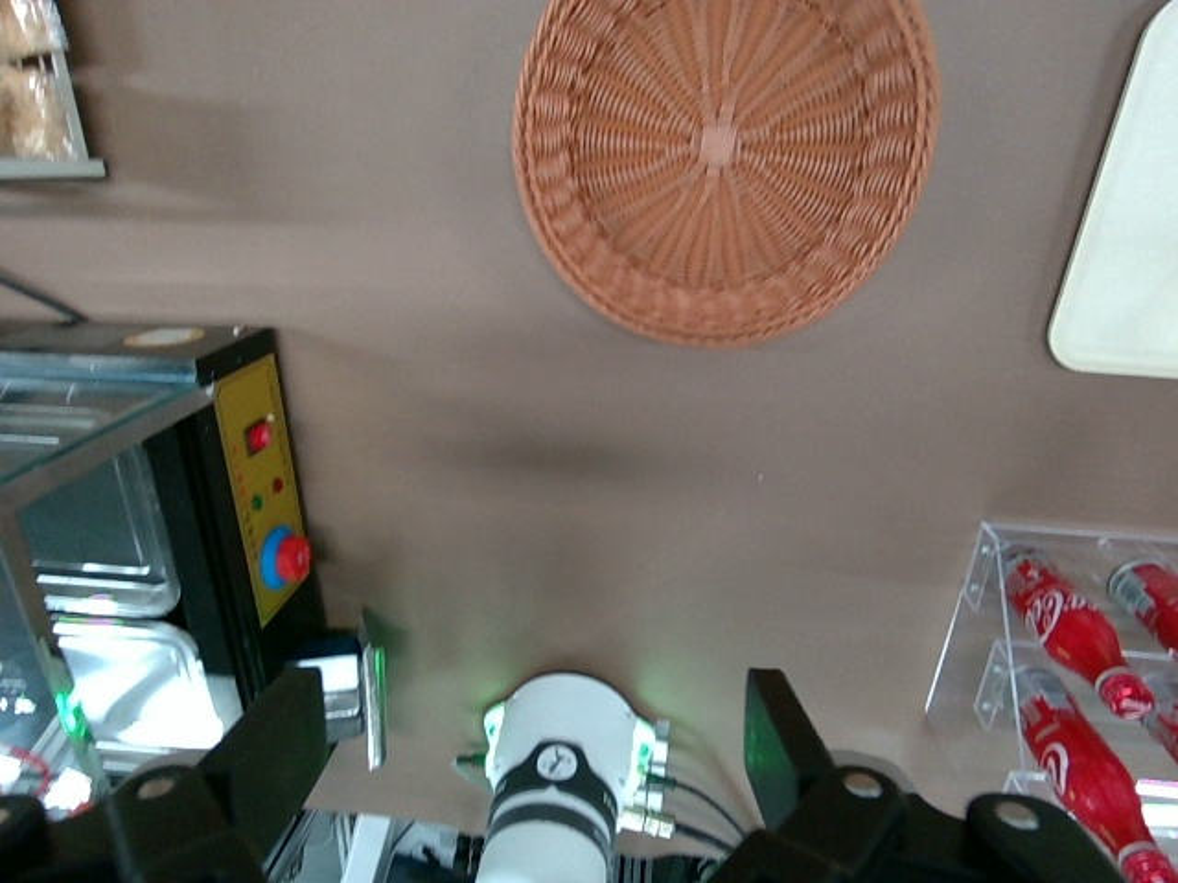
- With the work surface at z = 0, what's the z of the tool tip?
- The fingertips are 475 mm off the work surface.
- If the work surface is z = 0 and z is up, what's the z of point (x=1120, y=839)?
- Measured up from the work surface, point (x=1120, y=839) is at 221 mm.
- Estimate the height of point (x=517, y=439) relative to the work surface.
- Measured up from the work surface, point (x=517, y=439) is at 0 mm.
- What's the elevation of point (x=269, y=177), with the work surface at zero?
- Relative to the work surface, the height of point (x=269, y=177) is 0 mm.
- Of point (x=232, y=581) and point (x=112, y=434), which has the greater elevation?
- The one that's higher is point (x=112, y=434).
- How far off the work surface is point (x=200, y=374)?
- Measured up from the work surface, point (x=200, y=374) is at 119 mm.
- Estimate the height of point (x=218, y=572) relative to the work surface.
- Point (x=218, y=572) is 129 mm above the work surface.
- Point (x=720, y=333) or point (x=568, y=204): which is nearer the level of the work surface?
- Of point (x=720, y=333) and point (x=568, y=204), point (x=568, y=204) is lower.
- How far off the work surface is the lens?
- The camera is 602 mm above the work surface.
